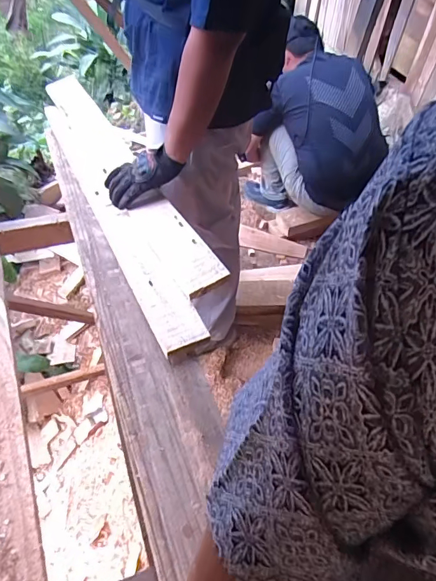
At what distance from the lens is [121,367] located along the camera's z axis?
0.750 metres

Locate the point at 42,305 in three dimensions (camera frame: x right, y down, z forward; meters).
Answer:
(-0.546, 0.046, 1.332)

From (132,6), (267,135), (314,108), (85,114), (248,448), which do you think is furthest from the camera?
(267,135)

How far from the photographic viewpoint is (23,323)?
171.0 centimetres

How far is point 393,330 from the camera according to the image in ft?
0.535

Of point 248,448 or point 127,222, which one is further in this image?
point 127,222

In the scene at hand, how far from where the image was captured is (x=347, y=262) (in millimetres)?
183

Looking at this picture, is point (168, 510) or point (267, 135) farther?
point (267, 135)

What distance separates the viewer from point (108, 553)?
48.75 inches

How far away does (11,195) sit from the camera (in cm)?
215.7

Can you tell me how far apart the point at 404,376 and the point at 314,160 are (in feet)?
5.806

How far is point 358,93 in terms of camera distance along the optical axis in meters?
1.671

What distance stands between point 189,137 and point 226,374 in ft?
2.813

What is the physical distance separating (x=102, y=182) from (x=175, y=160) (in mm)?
222

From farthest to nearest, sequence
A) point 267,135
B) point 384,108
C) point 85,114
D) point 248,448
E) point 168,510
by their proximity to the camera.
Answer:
point 384,108, point 267,135, point 85,114, point 168,510, point 248,448

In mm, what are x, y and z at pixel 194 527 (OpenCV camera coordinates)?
(-33, 328, 592)

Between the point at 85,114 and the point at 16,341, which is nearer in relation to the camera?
the point at 85,114

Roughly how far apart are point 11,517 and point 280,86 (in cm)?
168.7

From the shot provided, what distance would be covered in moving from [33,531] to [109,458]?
856 mm

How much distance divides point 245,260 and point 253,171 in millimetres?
710

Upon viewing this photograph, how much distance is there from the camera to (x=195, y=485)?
0.627 metres

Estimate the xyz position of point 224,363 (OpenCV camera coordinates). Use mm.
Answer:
(21, 256, 1511)

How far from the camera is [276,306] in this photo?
1.562 m
